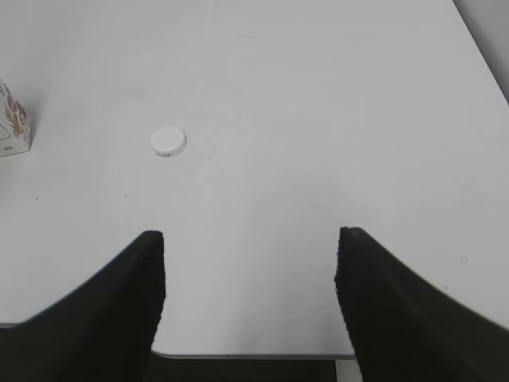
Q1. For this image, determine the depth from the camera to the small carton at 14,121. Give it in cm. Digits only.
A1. 41.6

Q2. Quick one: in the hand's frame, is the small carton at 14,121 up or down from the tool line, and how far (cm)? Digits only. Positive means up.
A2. -4.6

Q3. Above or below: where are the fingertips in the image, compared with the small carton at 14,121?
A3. below

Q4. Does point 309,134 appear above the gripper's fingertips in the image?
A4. yes

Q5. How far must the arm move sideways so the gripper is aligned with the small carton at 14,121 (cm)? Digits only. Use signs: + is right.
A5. -24.6

